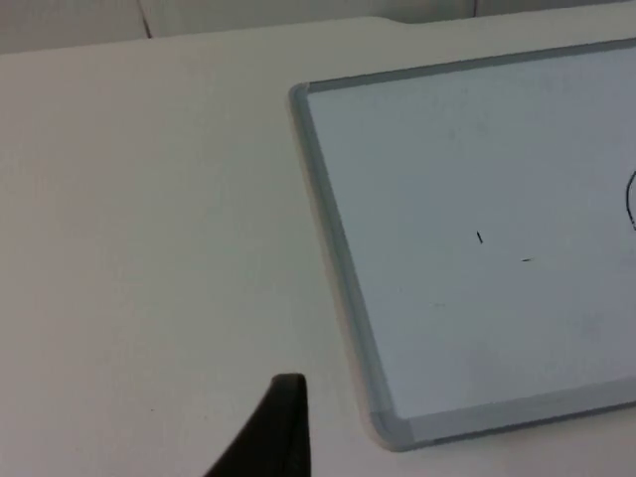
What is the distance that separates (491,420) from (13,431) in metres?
0.307

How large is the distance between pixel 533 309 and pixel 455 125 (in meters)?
0.212

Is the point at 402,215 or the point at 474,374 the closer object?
the point at 474,374

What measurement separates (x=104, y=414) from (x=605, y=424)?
32.3 cm

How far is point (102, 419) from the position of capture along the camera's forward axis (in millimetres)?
400

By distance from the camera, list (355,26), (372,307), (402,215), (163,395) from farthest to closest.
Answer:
(355,26), (402,215), (372,307), (163,395)

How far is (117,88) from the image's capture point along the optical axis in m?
0.635

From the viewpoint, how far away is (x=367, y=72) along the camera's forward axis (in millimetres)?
650

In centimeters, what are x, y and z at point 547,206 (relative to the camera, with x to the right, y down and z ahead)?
(18.8, -3.6, 51.2)

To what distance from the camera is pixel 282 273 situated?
47.5 cm

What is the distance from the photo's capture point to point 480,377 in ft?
1.352

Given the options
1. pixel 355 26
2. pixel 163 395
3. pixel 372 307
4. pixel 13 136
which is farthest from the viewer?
pixel 355 26

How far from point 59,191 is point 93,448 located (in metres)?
0.247

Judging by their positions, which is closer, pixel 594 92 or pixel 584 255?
pixel 584 255

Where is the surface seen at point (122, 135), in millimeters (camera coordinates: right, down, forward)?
(-190, -109, 586)

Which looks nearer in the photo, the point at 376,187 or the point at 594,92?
the point at 376,187

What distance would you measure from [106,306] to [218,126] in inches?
8.62

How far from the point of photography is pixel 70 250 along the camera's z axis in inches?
19.43

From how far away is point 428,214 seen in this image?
0.508 meters

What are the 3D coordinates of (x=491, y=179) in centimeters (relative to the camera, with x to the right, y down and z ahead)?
(14.8, -6.1, 53.4)

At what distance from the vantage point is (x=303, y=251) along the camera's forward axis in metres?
0.489

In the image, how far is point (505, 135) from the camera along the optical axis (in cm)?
57.1

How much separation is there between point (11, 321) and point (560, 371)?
0.392 metres
